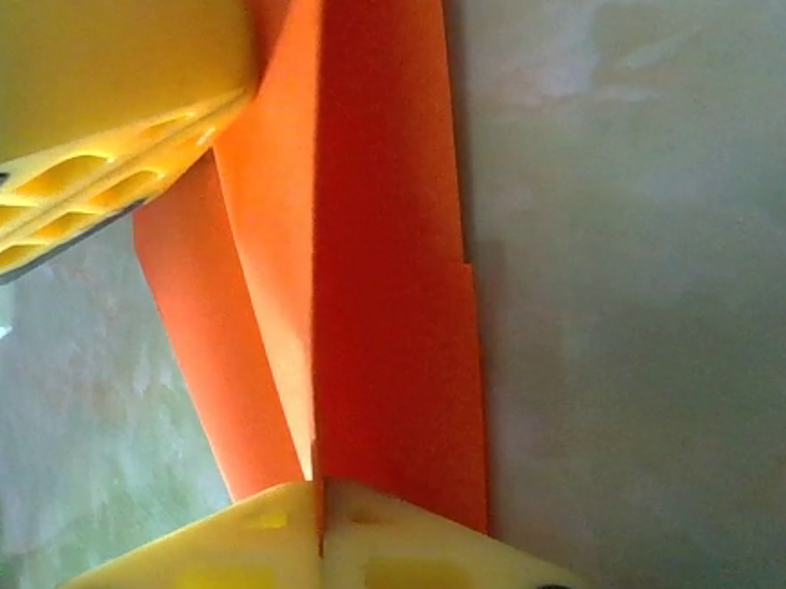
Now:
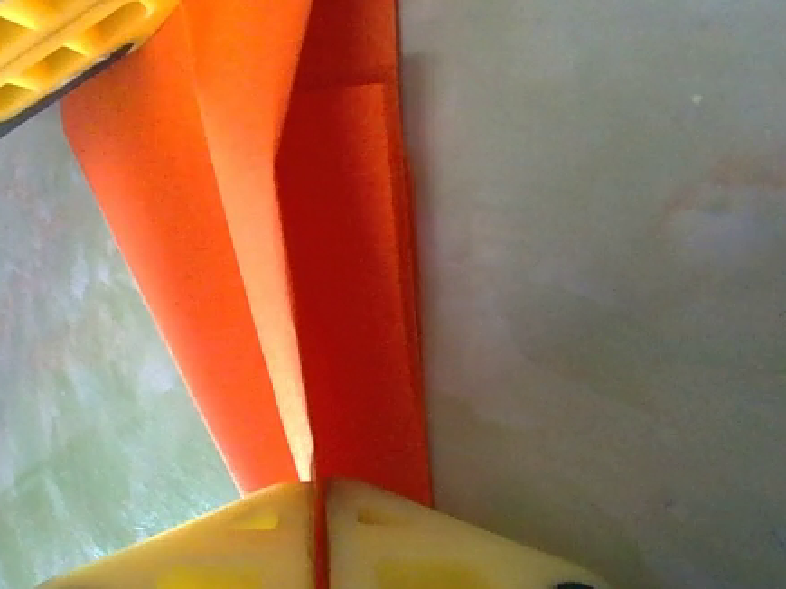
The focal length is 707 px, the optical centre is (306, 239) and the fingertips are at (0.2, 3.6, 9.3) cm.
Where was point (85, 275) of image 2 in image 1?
[148, 375]
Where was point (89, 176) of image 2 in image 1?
[149, 280]
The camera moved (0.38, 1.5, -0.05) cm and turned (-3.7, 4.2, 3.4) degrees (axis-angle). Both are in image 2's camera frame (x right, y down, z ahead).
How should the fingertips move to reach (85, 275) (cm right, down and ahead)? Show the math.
In image 1: (148, 375)
Lens distortion: small
With the camera's turn undone = (148, 375) rotated by (3.7, -4.2, -3.4) degrees = (102, 341)
Shift in y = 341 - 275 = 66 px
Pixels from centre = 341 - 239 = 102 px
Depth = (focal length * move down - pixels from centre * move ahead) / shift = (707 * 1.5 - 102 * (-0.05)) / 66 = (1060.5 - (-5.1)) / 66 = 1065.6 / 66 = 16.1 cm
Right of the camera = (x - centre x) * depth / focal length = (85 - 306) * 16.1 / 707 = -5.0 cm
Down from the camera = (y - centre y) * depth / focal length = (275 - 239) * 16.1 / 707 = 0.8 cm
From the fingertips = (right, down, depth) - fingertips = (-5.0, 0.8, 16.1) - (0.2, 3.6, 9.3) = (-5.2, -2.8, 6.8) cm
Would closing now pinch that exact spot? no
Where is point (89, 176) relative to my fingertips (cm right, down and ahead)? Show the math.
In image 1: (149, 280)
Lens distortion: small
With the camera's turn undone = (149, 280) rotated by (3.7, -4.2, -3.4) degrees = (95, 246)
Shift in y = 246 - 176 = 70 px
Pixels from centre = 246 - 239 = 7 px
Depth = (focal length * move down - pixels from centre * move ahead) / shift = (707 * 1.5 - 7 * (-0.05)) / 70 = (1060.5 - (-0.35)) / 70 = 1060.85 / 70 = 15.2 cm
Right of the camera = (x - centre x) * depth / focal length = (89 - 306) * 15.2 / 707 = -4.7 cm
Down from the camera = (y - centre y) * depth / focal length = (176 - 239) * 15.2 / 707 = -1.4 cm
From the fingertips = (right, down, depth) - fingertips = (-4.7, -1.4, 15.2) - (0.2, 3.6, 9.3) = (-4.9, -5.0, 5.9) cm
Would closing now pinch that exact spot? no
